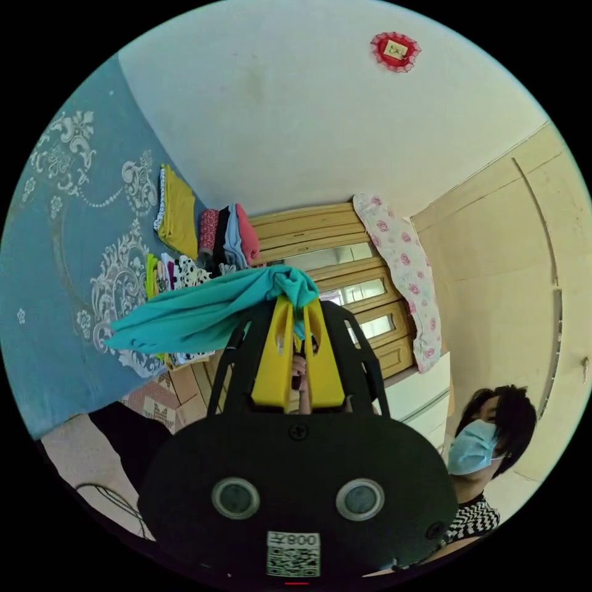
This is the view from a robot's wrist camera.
1. From the camera's point of view, is the spot at pixel <445, 295> more than 1 m away?
yes
2. Is the spot at pixel <411, 203> or the spot at pixel <200, 406> the nearer one?
the spot at pixel <200, 406>
3. What's the depth of the spot at pixel <163, 209> in this frame in meters?
0.56 m
4. Please tell me the depth of the spot at pixel <448, 304> as seen from the camera. Give it in meters.
2.18 m
